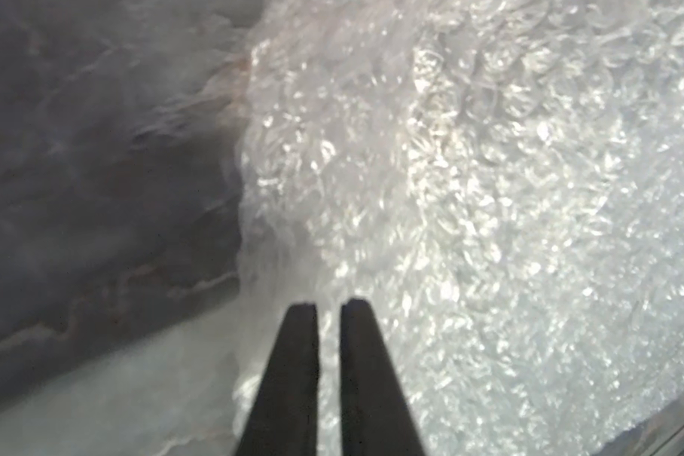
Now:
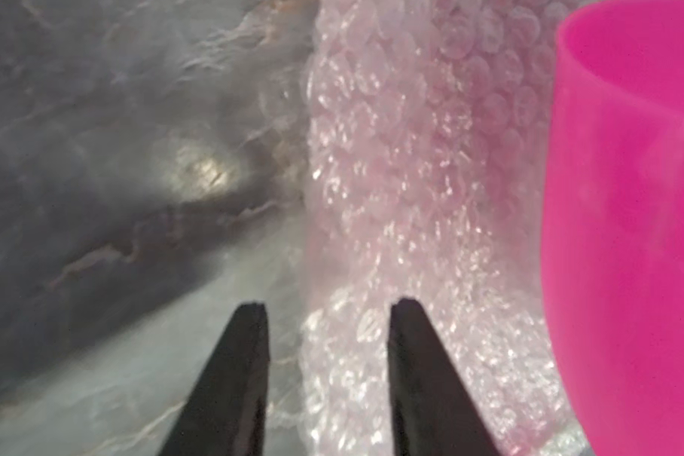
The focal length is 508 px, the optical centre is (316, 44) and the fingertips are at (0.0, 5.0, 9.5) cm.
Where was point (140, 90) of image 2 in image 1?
[82, 161]
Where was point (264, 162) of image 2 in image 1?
[223, 233]
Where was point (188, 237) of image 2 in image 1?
[133, 312]
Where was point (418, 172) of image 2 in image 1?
[386, 241]
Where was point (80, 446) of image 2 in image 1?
out of view
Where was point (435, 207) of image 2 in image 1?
[406, 276]
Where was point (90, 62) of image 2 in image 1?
[23, 131]
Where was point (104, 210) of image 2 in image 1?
[36, 287]
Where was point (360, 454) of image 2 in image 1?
out of view
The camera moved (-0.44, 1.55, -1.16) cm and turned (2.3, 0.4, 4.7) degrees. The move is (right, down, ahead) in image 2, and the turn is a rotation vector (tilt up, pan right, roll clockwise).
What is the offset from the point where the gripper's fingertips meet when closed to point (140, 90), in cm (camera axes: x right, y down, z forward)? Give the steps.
In image 1: (82, 161)
Lens distortion: small
With the camera's turn undone = (82, 161) rotated by (-2.3, -0.4, -4.7) degrees = (86, 202)
Disparity in y = 202 − 90 = 112 px
Pixels from centre = 202 − 44 = 158 px
Depth = (focal length × move down − pixels from centre × move ahead) / disparity = (508 × 1.55 − 158 × (-1.16)) / 112 = (787.4 − (-183.28)) / 112 = 970.68 / 112 = 8.7 cm
Right of the camera = (x − centre x) × depth / focal length = (140 − 316) × 8.7 / 508 = -3.0 cm
Down from the camera = (y − centre y) × depth / focal length = (90 − 44) × 8.7 / 508 = 0.8 cm
Offset = (right, down, depth) − fingertips = (-3.0, 0.8, 8.7) − (0.0, 5.0, 9.5) = (-3.0, -4.2, -0.8) cm
Between the fingers? no
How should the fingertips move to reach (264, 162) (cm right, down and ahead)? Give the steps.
In image 1: (223, 233)
Lens distortion: small
With the camera's turn undone = (223, 233) rotated by (-2.3, -0.4, -4.7) degrees = (235, 264)
Disparity in y = 264 − 162 = 102 px
Pixels from centre = 264 − 44 = 220 px
Depth = (focal length × move down − pixels from centre × move ahead) / disparity = (508 × 1.55 − 220 × (-1.16)) / 102 = (787.4 − (-255.2)) / 102 = 1042.6 / 102 = 10.2 cm
Right of the camera ≈ -1.0 cm
Down from the camera ≈ 2.2 cm
Offset = (right, down, depth) − fingertips = (-1.0, 2.2, 10.2) − (0.0, 5.0, 9.5) = (-1.0, -2.8, 0.7) cm
Between the fingers? no
